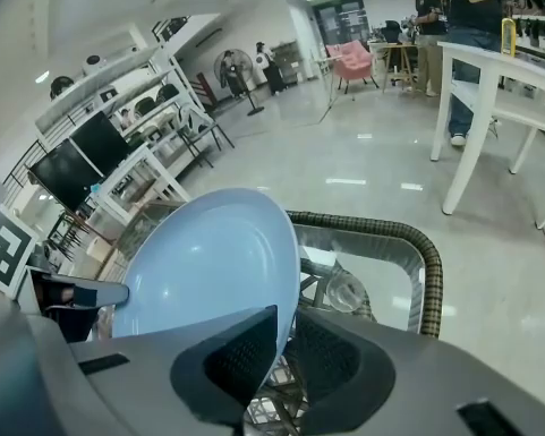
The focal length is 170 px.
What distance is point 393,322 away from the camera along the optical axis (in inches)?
3.68

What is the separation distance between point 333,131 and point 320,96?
1.638 m

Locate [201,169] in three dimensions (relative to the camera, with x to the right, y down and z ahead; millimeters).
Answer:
(-1013, -689, 2316)

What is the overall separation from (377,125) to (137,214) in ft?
6.401

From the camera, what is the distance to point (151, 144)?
195.7 cm

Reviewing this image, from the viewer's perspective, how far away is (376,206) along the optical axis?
2.862 ft

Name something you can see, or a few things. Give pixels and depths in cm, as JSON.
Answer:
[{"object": "plate", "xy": [210, 263], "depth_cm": 16.7}]

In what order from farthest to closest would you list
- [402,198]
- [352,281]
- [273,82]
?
[273,82] → [402,198] → [352,281]

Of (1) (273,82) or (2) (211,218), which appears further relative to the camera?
(1) (273,82)

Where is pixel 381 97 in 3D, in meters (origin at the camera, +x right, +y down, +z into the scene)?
(1.462, -1.695, 1.818)

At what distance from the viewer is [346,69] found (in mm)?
2075

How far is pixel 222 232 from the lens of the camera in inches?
6.75

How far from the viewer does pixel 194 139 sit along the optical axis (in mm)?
1947

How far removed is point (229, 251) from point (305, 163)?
138.3 cm

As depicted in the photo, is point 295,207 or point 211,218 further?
point 295,207

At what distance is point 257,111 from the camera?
3359mm

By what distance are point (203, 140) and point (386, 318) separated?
132.50 inches

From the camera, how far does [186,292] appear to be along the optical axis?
163 millimetres
